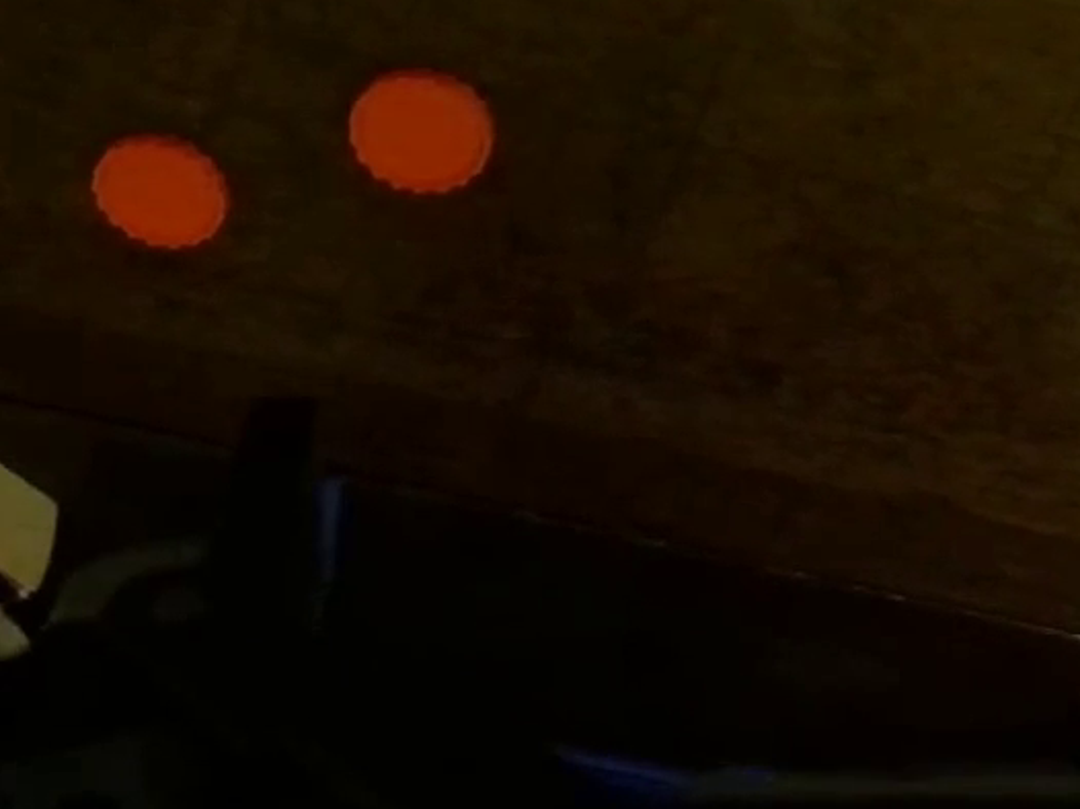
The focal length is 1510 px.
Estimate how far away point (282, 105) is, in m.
0.337
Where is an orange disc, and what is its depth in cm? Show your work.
Pixel: (419, 128)
Opposite edges: (350, 131), (493, 131)
Size in pixels = 493 - 350 = 143 px
Actual size ≈ 3.2 cm
Distance from the camera = focal length × actual size / size in pixels = 1510 × 3.2 / 143 = 33.8 cm
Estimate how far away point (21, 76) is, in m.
0.342
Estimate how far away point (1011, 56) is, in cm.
30.2
